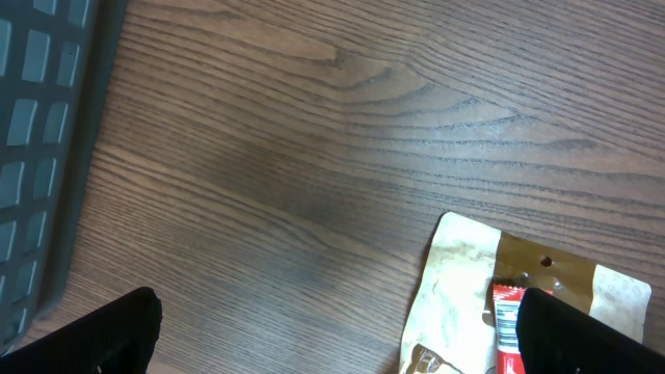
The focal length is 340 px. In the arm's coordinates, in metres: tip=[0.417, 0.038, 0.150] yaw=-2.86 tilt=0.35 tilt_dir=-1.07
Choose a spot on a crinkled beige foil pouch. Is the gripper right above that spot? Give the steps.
Crinkled beige foil pouch: pixel (479, 256)
Spot straight below the gripper: (350, 209)
Offset right in the picture ≈ 0.095 m
Offset up in the picture ≈ -0.033 m
Picture right, in the arm's axes = (cos(yaw), sin(yaw)) = (cos(-2.86), sin(-2.86)) = (-0.961, -0.278)
Picture up, in the arm's axes = (-sin(yaw), cos(yaw)) = (0.278, -0.961)
Move = offset right × picture right + offset up × picture up = 0.095 × (-0.961, -0.278) + (-0.033) × (0.278, -0.961) = (-0.100, 0.005) m
New position = tip + move = (0.417, 0.038) + (-0.100, 0.005) = (0.317, 0.043) m
Distance to move = √((-0.100)² + 0.005²) = 0.100 m
Lined up (within 0.02 m)? 0.100 ≥ 0.02, so no
